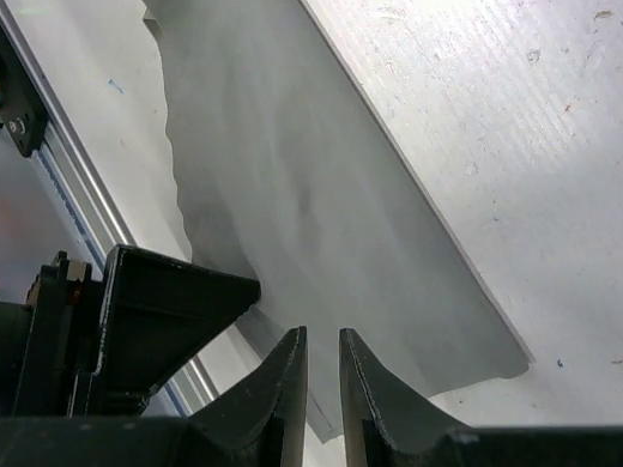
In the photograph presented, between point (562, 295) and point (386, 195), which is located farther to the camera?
point (386, 195)

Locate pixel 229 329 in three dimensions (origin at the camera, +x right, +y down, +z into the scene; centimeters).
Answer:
(-5.2, 6.1, 30.0)

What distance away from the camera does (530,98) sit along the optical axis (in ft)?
0.449

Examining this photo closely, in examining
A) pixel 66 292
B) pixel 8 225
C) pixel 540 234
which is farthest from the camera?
pixel 8 225

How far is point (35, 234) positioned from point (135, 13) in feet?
1.063

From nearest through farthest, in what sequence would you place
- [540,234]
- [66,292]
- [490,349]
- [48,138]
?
1. [540,234]
2. [490,349]
3. [66,292]
4. [48,138]

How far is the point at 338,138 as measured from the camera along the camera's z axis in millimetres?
190

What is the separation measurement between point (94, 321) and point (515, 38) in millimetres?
197

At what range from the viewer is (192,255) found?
30.1cm

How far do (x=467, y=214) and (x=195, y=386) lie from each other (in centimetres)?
27.1

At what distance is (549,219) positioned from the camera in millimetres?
144

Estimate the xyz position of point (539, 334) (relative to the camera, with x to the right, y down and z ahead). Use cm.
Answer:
(7.9, 3.5, 15.8)

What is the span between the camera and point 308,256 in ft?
0.742

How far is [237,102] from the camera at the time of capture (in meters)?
0.224

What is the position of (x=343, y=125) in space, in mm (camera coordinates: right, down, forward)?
(13, -42, 186)

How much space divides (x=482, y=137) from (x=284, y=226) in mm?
108

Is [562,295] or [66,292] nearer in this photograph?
[562,295]

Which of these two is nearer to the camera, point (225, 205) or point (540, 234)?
point (540, 234)

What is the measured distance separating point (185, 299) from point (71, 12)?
0.687 feet

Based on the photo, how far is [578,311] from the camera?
147mm

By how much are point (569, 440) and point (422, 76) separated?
0.142 metres

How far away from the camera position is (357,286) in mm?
210

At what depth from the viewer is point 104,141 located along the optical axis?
1.085 ft
